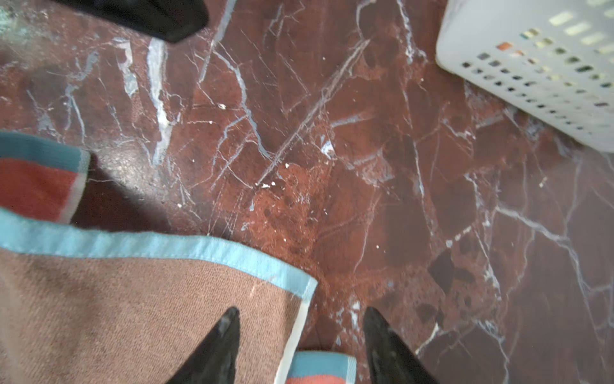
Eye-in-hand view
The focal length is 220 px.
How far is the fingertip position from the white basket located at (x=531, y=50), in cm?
19.5 cm.
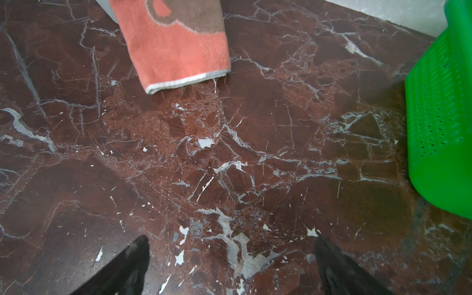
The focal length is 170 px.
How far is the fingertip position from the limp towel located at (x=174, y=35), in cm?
24.4 cm.
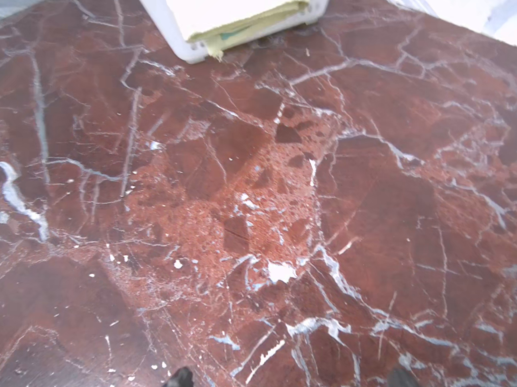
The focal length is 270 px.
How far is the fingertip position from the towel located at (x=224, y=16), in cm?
32.5 cm.
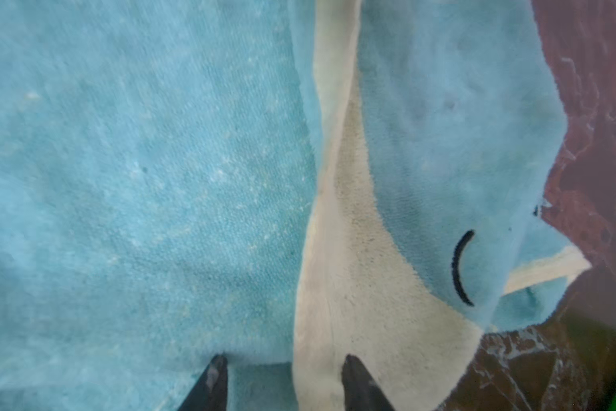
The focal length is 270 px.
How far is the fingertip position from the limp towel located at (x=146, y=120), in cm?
9.4 cm.
